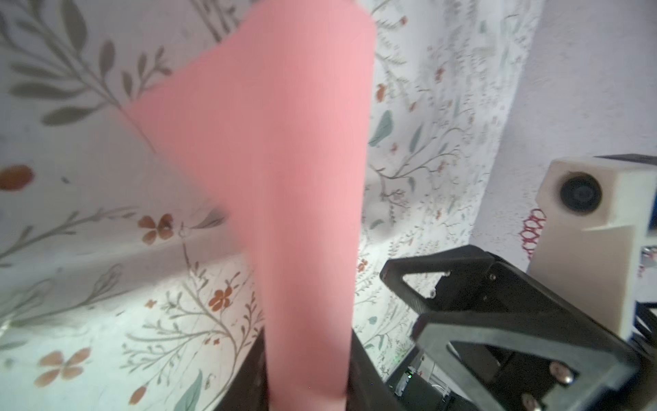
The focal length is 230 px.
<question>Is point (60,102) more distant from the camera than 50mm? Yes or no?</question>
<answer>Yes.</answer>
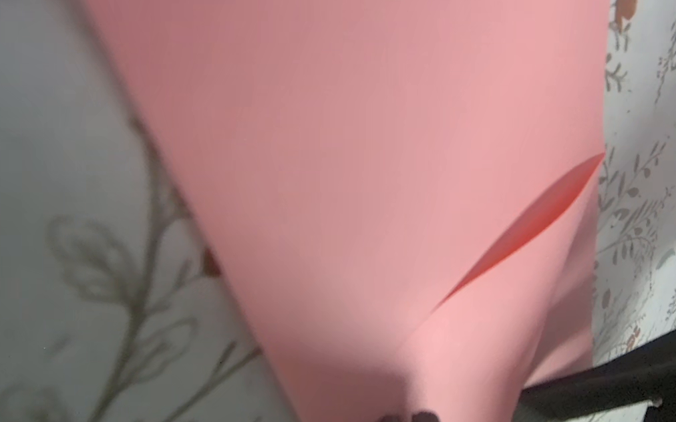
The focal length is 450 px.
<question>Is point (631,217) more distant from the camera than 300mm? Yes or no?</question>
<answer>No.</answer>
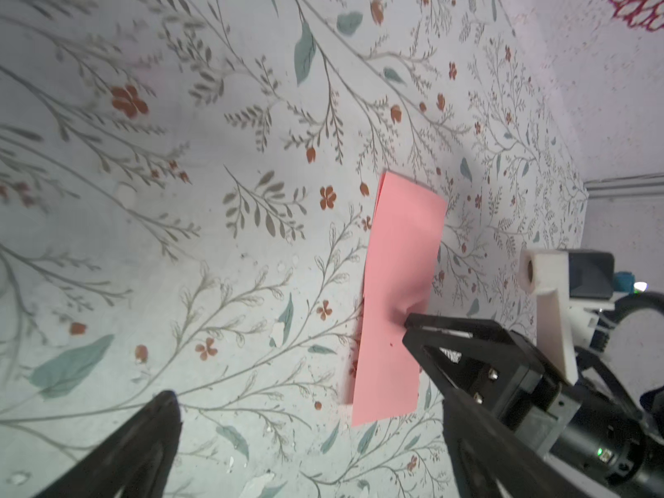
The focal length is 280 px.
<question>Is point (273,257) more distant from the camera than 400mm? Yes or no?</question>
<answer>No.</answer>
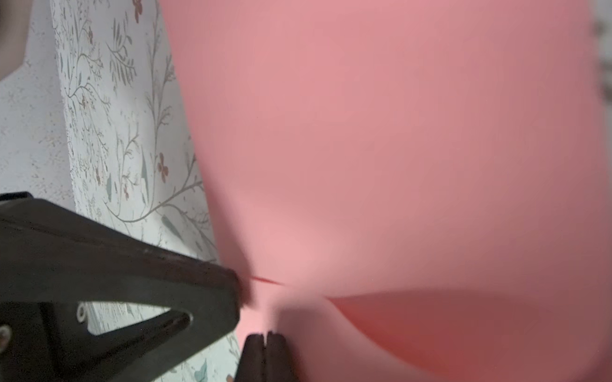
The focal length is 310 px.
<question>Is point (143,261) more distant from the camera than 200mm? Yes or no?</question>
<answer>No.</answer>
